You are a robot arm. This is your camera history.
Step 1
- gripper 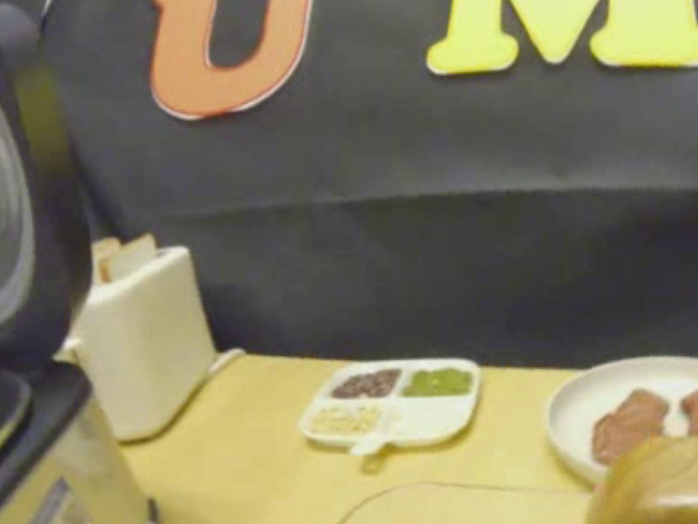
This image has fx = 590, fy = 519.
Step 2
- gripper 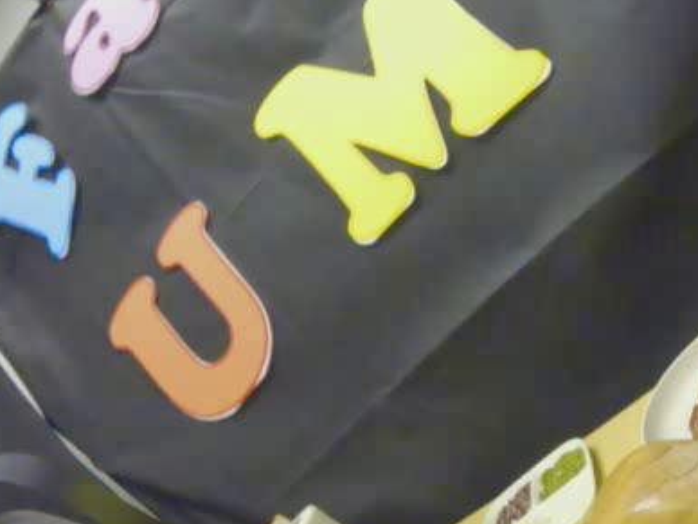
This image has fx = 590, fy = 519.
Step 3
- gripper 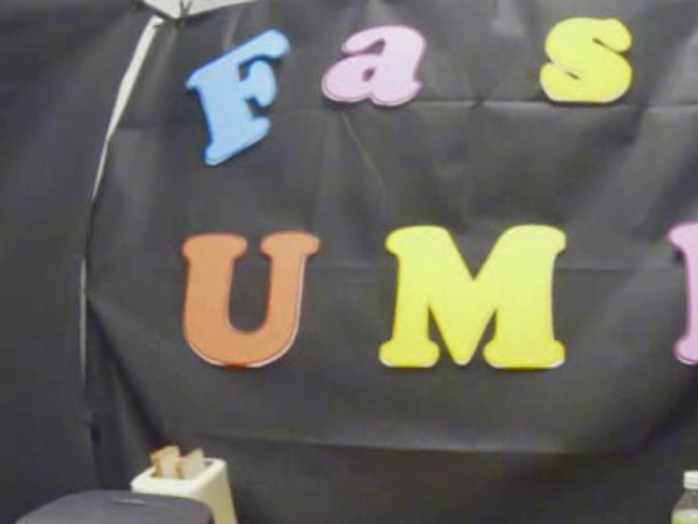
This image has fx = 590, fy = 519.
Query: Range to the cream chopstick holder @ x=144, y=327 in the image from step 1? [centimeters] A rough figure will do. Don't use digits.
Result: fifty-six centimetres
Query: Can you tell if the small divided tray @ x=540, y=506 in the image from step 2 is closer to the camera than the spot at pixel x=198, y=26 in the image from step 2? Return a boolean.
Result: true
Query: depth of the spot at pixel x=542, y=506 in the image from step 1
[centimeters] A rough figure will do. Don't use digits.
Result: thirty-four centimetres
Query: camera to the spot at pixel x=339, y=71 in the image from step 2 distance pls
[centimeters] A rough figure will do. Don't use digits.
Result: seventy-five centimetres
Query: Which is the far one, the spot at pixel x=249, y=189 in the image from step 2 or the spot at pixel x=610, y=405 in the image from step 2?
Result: the spot at pixel x=249, y=189 in the image from step 2
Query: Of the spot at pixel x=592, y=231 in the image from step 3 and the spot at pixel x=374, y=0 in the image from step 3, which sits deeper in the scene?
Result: the spot at pixel x=374, y=0 in the image from step 3
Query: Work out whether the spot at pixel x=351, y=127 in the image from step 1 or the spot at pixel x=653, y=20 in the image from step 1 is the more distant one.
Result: the spot at pixel x=351, y=127 in the image from step 1
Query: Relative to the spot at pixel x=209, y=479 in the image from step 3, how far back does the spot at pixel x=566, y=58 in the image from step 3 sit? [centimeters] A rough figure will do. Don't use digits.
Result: twenty-one centimetres
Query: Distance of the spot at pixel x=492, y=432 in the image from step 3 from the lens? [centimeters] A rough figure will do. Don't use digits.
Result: ninety-eight centimetres
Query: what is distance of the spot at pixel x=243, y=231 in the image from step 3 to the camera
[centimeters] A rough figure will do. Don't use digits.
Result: one hundred twenty-four centimetres
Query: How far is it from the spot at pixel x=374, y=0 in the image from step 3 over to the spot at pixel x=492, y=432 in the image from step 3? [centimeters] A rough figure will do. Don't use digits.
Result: one hundred twelve centimetres
